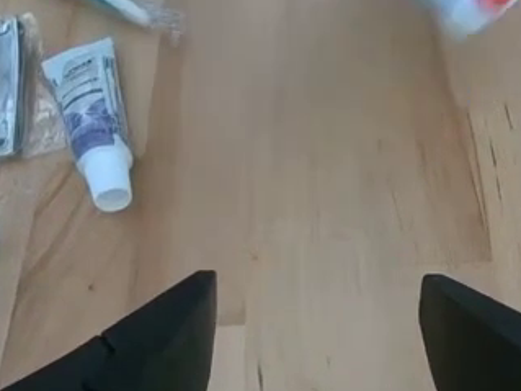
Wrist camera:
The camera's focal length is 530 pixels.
(1) Right or left? Which way must the tube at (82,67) be moved for it to appear horizontally centred in the photo?
Solution: Right.
(2) The gripper's maximum opening is 0.053 metres. Is the tube narrow enough to go between the fingers?
Solution: Yes.
